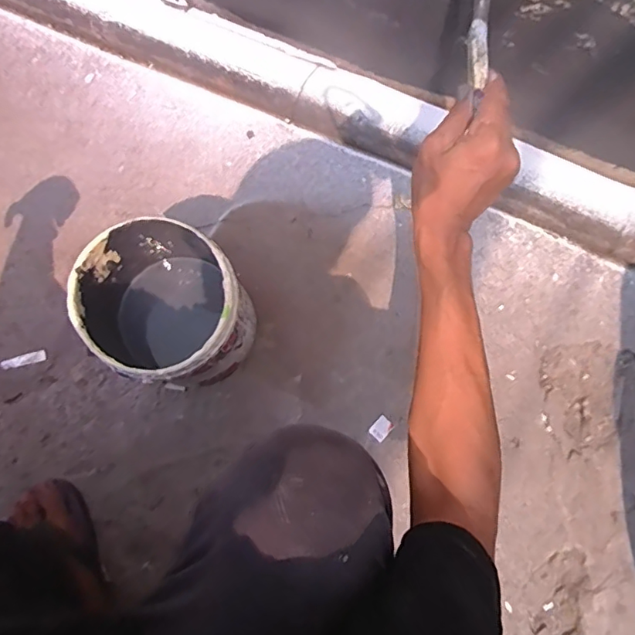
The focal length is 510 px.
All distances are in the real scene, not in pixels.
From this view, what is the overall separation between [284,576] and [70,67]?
0.821 meters

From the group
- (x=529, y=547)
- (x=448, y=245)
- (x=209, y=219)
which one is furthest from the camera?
(x=209, y=219)

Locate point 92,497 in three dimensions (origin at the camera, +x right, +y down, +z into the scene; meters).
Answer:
(-0.295, 0.236, 0.672)

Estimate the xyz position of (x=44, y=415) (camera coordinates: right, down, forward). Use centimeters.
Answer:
(-36.8, 13.3, 69.2)

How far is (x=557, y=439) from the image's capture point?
68.4cm

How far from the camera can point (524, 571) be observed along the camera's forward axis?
25.58 inches

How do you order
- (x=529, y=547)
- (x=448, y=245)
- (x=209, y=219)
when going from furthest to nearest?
1. (x=209, y=219)
2. (x=529, y=547)
3. (x=448, y=245)

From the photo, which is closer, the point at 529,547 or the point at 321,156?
the point at 529,547

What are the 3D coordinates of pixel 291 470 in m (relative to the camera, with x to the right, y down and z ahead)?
(-0.016, 0.094, 0.316)

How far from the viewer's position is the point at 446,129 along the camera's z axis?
0.419 meters

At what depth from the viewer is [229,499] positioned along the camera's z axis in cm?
31.8

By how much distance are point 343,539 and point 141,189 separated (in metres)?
0.622

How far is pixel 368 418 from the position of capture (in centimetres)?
69.4

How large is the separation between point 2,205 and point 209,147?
315 millimetres

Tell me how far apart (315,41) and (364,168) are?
181 mm

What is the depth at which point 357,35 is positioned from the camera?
2.132 feet

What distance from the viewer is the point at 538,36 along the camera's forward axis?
1.775 feet

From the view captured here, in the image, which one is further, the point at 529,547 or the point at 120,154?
the point at 120,154

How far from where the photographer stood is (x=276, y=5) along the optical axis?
663 millimetres

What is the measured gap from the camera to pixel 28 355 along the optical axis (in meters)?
0.705

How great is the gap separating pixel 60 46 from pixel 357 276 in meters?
0.589

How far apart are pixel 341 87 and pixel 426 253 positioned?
1.262 feet

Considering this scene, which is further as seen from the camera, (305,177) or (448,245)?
(305,177)
